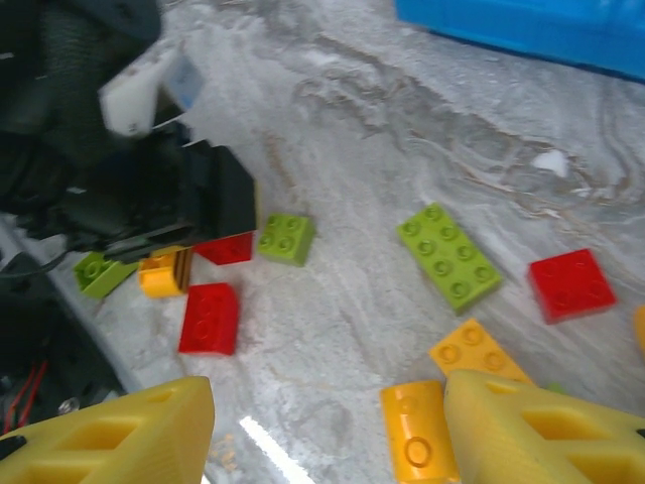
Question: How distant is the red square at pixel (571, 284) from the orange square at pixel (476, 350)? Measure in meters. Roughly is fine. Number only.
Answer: 0.06

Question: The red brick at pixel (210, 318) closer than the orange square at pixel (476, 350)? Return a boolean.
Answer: False

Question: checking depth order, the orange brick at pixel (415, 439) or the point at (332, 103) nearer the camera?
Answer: orange brick at pixel (415, 439)

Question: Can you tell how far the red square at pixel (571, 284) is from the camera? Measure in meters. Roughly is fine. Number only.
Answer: 0.20

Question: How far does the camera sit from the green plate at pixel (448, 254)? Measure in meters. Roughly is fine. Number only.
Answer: 0.23

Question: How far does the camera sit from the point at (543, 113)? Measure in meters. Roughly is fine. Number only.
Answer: 0.27

